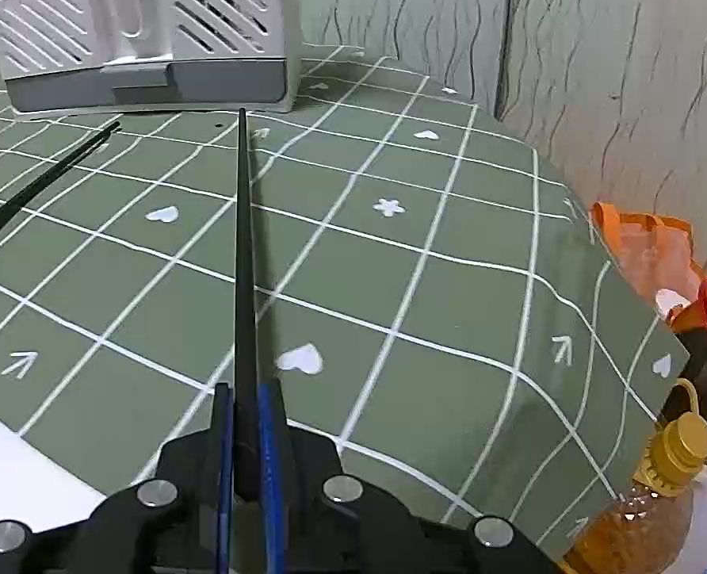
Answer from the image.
<question>Which is farther from the spot the photo was taken from, the point at (88, 239) or the point at (348, 344)?</question>
<answer>The point at (88, 239), it's more distant.</answer>
<question>Length of the straight line joining the point at (42, 306) and the point at (417, 19) in cm? A rough figure will do.</question>
<answer>I get 65 cm.</answer>
<question>What's the depth of the point at (189, 389) in this frame in cm? A rough figure will do.</question>
<answer>That's 15 cm.</answer>
<question>Give me the range from the camera to the point at (429, 109). Give it in cm. A rough figure will do.</question>
<answer>It's 34 cm away.</answer>
<question>So how far is the point at (530, 514) from the point at (348, 344) in cm? A rough figure will do.</question>
<answer>Somewhere around 11 cm.</answer>
<question>In terms of distance from the camera, does the point at (417, 19) exceed the point at (530, 514)? Reply YES or NO.</question>
<answer>YES</answer>
<question>Distance between the point at (88, 239) and the point at (429, 109) please
Give it in cm. A rough figure will do.</question>
<answer>That's roughly 25 cm.</answer>
